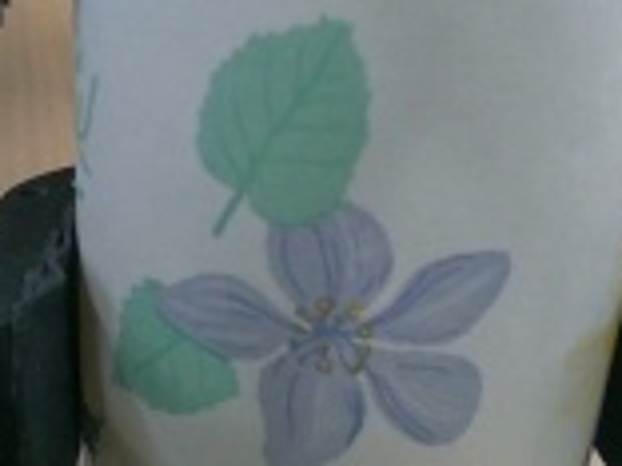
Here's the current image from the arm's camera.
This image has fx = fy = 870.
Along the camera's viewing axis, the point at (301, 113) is 6.1 cm out.
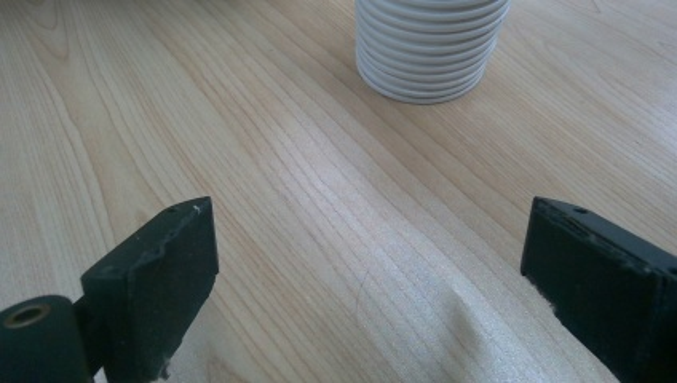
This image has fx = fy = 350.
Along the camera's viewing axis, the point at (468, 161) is 16.1 cm out.
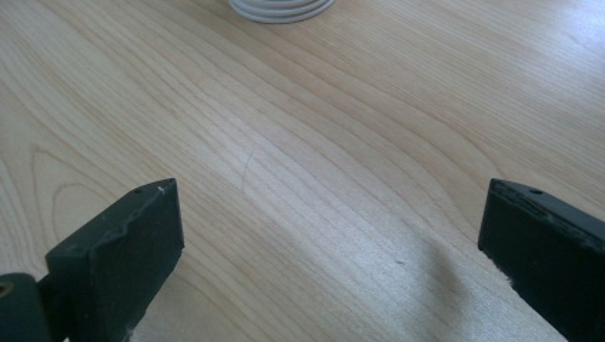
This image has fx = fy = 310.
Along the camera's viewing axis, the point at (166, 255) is 8.0 cm out.
